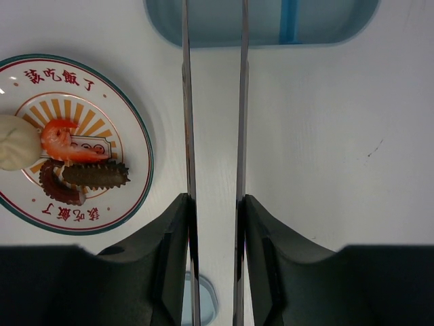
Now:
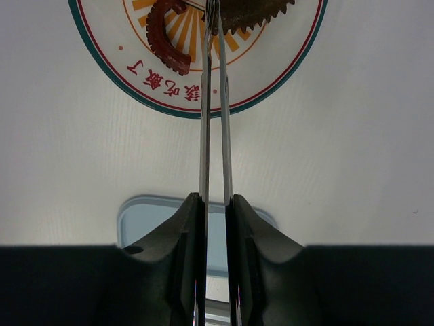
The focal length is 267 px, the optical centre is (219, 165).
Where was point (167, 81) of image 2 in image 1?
[74, 211]
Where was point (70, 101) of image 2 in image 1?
[18, 240]
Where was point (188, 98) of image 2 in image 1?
[92, 218]
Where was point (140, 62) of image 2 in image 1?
[51, 204]
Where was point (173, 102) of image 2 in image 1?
[83, 225]
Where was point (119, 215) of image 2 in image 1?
hidden
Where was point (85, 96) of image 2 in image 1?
[26, 234]
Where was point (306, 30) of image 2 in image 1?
[147, 154]
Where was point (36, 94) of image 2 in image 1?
out of view
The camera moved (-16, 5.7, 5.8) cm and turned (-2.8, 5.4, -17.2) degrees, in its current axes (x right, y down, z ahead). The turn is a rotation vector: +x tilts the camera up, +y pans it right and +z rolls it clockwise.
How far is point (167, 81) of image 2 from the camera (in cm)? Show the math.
In image 1: (74, 211)
Lens distortion: small
Corrected for the turn = (74, 211) rotated by (2.8, -5.4, 17.2) degrees = (35, 149)
Shift in x = 35 − 167 = -132 px
Pixels from centre = 35 − 219 = -184 px
Depth = (focal length × move right − pixels from centre × move ahead) ÷ shift = (267 × (-16) − (-184) × 5.8) ÷ (-132) = (-4272 − (-1067.2)) ÷ (-132) = -3204.8 ÷ (-132) = 24.3 cm
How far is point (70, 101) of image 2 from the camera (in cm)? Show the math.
In image 1: (18, 240)
Lens distortion: small
Corrected for the turn = (18, 240) rotated by (2.8, -5.4, 17.2) degrees = (-35, 161)
Shift in x = -35 − 70 = -105 px
Pixels from centre = -35 − 219 = -254 px
Depth = (focal length × move right − pixels from centre × move ahead) ÷ shift = (267 × (-16) − (-254) × 5.8) ÷ (-105) = (-4272 − (-1473.2)) ÷ (-105) = -2798.8 ÷ (-105) = 26.7 cm
